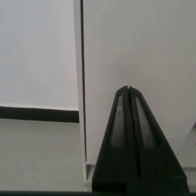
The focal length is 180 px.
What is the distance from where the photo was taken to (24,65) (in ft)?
2.055

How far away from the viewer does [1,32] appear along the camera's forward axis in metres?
0.559

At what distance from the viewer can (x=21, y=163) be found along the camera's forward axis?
65.9 centimetres

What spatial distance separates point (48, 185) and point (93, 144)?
0.992 ft

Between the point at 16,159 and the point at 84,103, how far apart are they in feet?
1.573

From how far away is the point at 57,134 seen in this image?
2.421 ft

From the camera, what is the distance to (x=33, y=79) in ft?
2.170

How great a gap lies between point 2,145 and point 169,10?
2.370 ft

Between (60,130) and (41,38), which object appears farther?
(60,130)

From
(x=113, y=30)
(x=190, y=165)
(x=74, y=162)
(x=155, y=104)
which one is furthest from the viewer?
(x=74, y=162)

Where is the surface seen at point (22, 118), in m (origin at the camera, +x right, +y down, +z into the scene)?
(-0.313, 0.083, 0.778)

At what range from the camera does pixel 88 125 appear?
14.62 inches

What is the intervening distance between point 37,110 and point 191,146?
59.1 cm

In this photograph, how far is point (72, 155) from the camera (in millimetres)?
677

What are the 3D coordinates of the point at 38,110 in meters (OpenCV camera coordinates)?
(-0.236, 0.050, 0.747)

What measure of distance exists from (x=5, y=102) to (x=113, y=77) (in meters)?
0.599

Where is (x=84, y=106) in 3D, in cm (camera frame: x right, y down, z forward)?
(-2.4, 1.7, 33.7)

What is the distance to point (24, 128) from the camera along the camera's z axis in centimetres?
75.7

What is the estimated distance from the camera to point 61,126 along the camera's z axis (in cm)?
76.5

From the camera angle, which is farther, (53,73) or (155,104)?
(53,73)

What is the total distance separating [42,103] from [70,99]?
118mm

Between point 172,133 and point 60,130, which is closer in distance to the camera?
point 172,133

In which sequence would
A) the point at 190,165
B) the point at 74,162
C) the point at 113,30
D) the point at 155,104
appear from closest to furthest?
the point at 113,30, the point at 155,104, the point at 190,165, the point at 74,162
